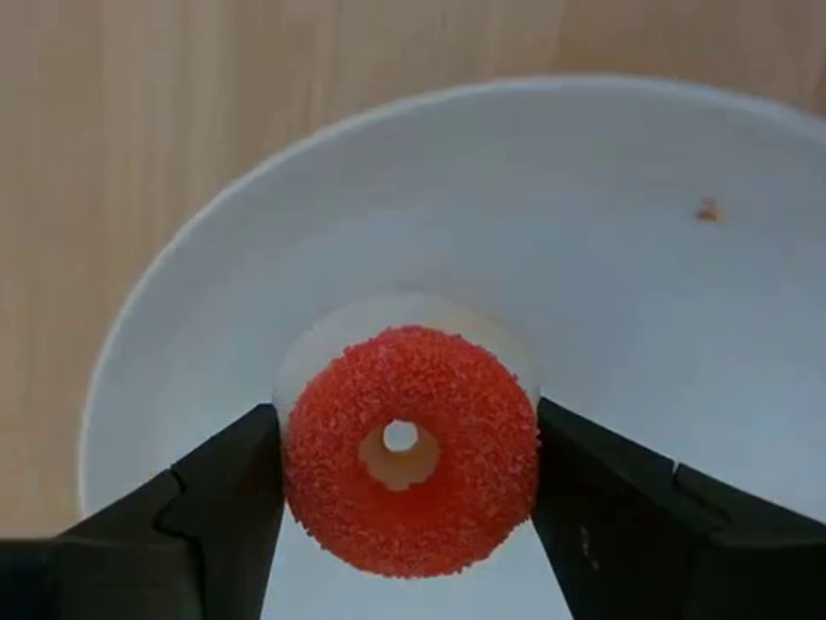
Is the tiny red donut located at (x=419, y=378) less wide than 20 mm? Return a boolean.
False
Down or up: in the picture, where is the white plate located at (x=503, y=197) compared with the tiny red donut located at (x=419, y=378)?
up
